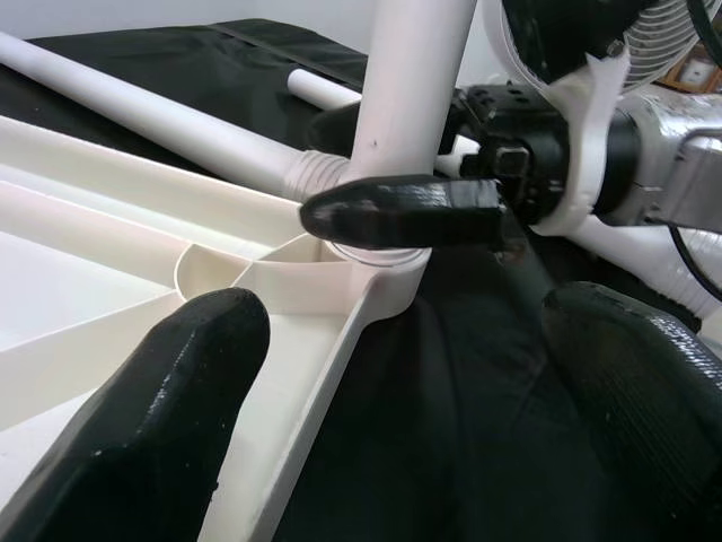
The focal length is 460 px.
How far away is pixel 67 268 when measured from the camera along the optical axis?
0.21m

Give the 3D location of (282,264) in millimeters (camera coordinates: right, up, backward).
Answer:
(-35, 2, -193)

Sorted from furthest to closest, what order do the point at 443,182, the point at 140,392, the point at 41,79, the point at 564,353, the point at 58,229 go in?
the point at 41,79 > the point at 58,229 > the point at 443,182 > the point at 564,353 > the point at 140,392

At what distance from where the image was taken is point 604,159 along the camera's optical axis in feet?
0.56

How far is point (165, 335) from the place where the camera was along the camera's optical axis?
0.235ft

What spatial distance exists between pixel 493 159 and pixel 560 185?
0.093 ft

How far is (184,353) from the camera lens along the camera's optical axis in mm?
67

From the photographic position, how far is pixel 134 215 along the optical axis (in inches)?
9.41

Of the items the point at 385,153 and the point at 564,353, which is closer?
the point at 564,353

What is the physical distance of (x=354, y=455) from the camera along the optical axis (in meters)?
0.18

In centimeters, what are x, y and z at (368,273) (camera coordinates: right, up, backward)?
(0.0, -0.2, -19.9)

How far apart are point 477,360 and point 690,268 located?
0.13 meters

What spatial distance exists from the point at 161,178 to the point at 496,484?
0.21 meters

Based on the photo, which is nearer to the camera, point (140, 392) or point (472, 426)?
point (140, 392)

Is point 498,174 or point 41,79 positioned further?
point 41,79

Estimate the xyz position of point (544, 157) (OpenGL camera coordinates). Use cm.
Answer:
(6.5, 4.1, -17.1)

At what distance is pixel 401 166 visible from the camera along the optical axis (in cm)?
17.5

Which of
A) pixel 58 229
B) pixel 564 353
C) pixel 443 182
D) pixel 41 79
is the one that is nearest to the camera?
pixel 564 353

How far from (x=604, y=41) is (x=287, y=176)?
153 millimetres

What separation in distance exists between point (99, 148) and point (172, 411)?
0.21m

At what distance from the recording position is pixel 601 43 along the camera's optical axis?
0.496 ft

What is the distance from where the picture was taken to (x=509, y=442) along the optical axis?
195 mm

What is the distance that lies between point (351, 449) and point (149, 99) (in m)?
0.25
